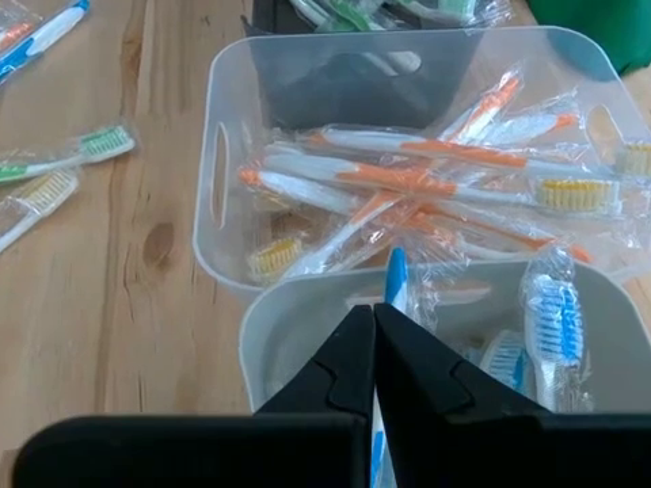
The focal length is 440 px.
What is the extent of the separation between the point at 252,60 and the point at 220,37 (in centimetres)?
14.7

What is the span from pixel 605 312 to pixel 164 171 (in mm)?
249

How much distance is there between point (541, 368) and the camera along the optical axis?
14.3cm

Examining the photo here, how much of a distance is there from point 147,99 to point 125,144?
0.05 m

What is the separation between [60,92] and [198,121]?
0.354 feet

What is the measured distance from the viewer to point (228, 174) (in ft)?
0.70

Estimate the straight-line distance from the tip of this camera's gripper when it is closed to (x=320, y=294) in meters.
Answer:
0.05

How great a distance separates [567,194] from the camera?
165mm

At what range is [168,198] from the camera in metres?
0.27

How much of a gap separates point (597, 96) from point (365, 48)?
0.379 feet

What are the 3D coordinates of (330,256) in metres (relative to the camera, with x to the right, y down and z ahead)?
(0.002, 0.006, 0.204)

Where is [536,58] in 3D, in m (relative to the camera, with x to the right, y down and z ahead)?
(0.113, -0.099, 0.231)

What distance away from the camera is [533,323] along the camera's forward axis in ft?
0.48

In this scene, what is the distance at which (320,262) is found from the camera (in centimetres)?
20.2

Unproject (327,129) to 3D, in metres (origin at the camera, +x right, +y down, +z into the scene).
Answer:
(0.001, -0.062, 0.237)

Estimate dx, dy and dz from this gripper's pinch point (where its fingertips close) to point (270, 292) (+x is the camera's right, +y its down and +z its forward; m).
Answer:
(-0.032, -0.002, 0.041)

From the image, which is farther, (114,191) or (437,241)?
(114,191)

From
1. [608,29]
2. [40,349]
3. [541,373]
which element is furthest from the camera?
[608,29]

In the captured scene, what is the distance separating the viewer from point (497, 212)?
0.19 m

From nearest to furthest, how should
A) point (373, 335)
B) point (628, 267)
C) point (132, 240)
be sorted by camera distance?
point (373, 335) → point (628, 267) → point (132, 240)

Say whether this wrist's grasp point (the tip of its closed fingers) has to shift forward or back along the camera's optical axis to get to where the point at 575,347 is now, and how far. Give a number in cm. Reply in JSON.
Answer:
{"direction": "forward", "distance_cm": 3.1}

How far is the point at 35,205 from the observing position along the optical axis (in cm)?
26.2

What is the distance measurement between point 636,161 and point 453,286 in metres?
0.09

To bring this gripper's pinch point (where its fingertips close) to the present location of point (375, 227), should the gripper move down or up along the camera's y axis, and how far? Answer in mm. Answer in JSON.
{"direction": "up", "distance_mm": 26}

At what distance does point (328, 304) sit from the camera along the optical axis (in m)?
0.17

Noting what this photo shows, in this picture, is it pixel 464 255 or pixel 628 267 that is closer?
pixel 628 267
